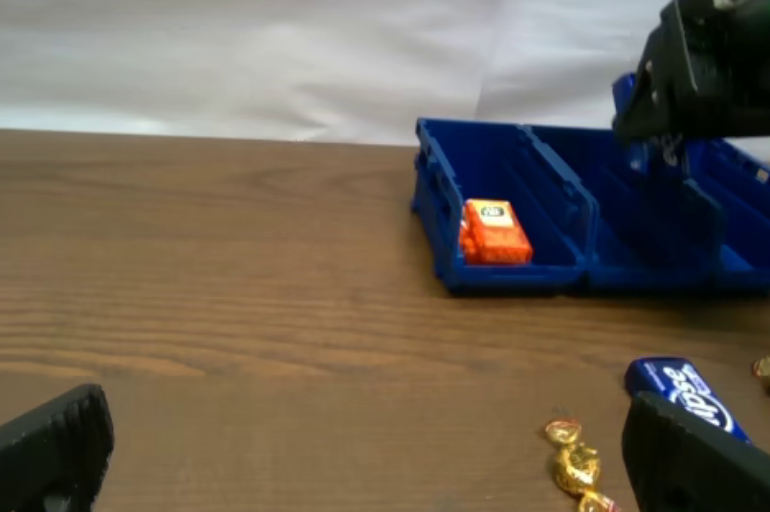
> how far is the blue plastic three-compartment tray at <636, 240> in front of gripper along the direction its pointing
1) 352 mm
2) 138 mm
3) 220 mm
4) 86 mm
1) 352 mm
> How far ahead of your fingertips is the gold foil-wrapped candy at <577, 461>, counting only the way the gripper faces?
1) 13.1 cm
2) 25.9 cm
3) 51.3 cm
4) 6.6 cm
1) 13.1 cm
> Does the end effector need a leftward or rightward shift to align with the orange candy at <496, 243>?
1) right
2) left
1) right
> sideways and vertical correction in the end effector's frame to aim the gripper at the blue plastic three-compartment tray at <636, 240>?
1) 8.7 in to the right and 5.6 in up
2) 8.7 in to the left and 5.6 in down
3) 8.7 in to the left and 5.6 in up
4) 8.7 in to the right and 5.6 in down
4) 8.7 in to the right and 5.6 in down
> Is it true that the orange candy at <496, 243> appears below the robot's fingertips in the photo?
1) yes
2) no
2) no
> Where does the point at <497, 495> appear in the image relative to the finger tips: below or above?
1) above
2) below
2) below
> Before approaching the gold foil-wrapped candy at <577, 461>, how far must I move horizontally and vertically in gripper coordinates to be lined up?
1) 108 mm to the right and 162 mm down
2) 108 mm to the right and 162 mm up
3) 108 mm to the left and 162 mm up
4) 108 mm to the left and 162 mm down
1) 108 mm to the right and 162 mm down
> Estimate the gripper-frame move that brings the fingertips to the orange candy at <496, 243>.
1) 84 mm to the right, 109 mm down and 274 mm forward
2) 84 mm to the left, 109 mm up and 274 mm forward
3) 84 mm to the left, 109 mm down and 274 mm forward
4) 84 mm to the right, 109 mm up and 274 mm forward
1) 84 mm to the right, 109 mm down and 274 mm forward
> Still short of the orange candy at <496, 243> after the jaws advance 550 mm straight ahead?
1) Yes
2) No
2) No
